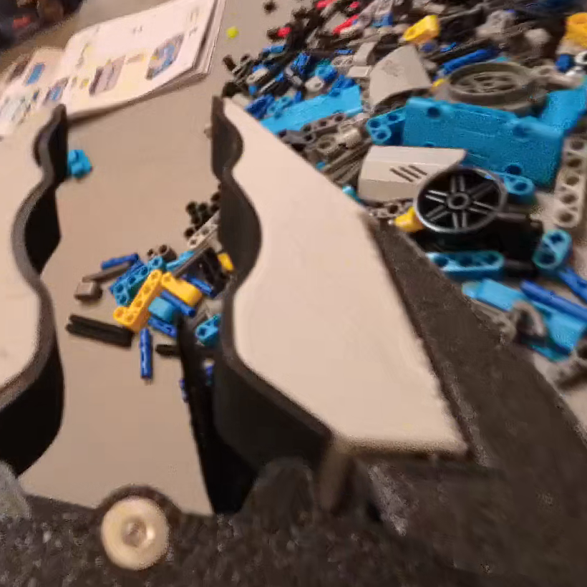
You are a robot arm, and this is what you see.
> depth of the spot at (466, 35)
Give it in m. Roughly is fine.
Its depth is about 0.28 metres.
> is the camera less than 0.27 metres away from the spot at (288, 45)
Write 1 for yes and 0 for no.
0
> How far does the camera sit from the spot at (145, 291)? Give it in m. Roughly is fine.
Somewhere near 0.28 metres.
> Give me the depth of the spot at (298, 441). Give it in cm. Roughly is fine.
Maybe 7 centimetres.
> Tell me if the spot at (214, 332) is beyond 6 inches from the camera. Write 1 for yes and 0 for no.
1
